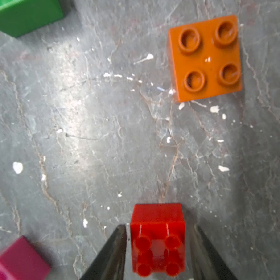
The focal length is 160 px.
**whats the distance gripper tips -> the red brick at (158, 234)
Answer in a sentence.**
The red brick at (158, 234) sits 0.6 cm from the gripper's fingertips.

